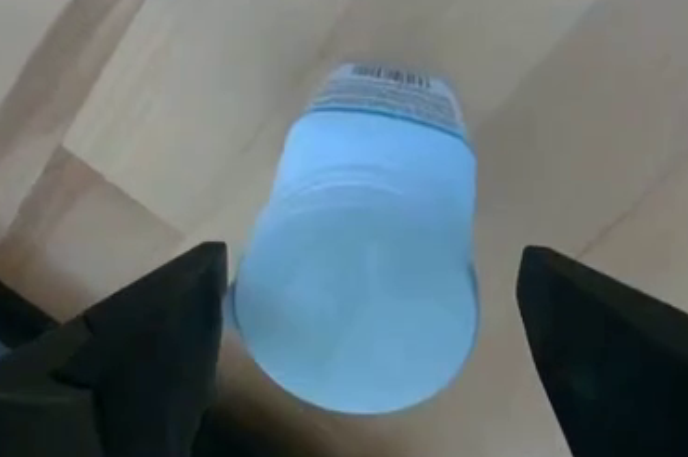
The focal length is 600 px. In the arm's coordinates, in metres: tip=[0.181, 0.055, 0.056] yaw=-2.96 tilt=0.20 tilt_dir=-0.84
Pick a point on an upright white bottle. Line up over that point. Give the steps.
Upright white bottle: at (359, 259)
Where the gripper would land: (374, 272)
Gap right in the image ≈ -0.002 m
Gap up in the image ≈ 0.009 m
Image right, in the arm's axes = (cos(yaw), sin(yaw)) = (cos(-2.96), sin(-2.96)) = (-0.984, -0.181)
Image up, in the arm's axes = (-sin(yaw), cos(yaw)) = (0.181, -0.984)
Move = gap right * image right + gap up * image up = -0.002 * (-0.984, -0.181) + 0.009 * (0.181, -0.984) = (0.004, -0.008) m
Target = tip + move = (0.181, 0.055) + (0.004, -0.008) = (0.185, 0.047) m
Length of the move = sqrt(0.004^2 + (-0.008)^2) = 0.009 m
Lined up to begin with (within 0.02 m)? 0.009 < 0.02, so yes
